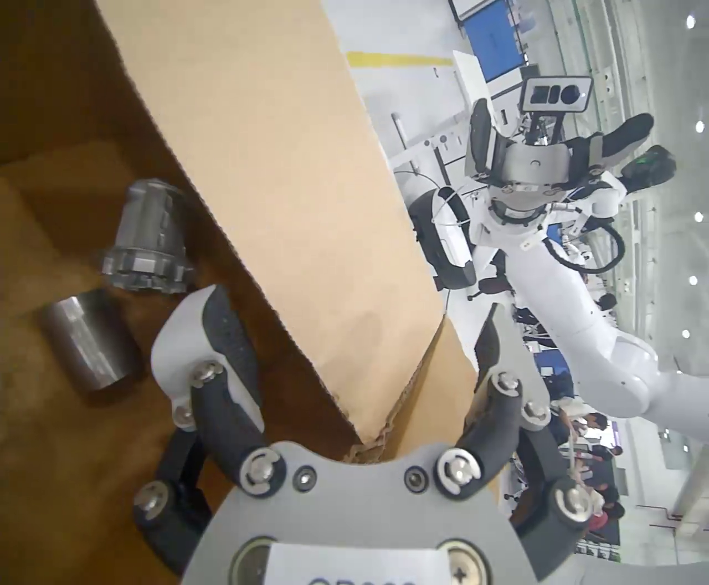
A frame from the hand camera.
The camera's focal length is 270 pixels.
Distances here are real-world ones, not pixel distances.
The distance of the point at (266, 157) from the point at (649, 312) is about 8.064 m.
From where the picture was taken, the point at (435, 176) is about 2.515 m away.
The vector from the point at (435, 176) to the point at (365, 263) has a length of 2.711 m.
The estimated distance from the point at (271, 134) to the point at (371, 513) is 0.129 m.
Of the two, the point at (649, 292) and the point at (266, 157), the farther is the point at (649, 292).
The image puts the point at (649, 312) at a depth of 5.208 m.
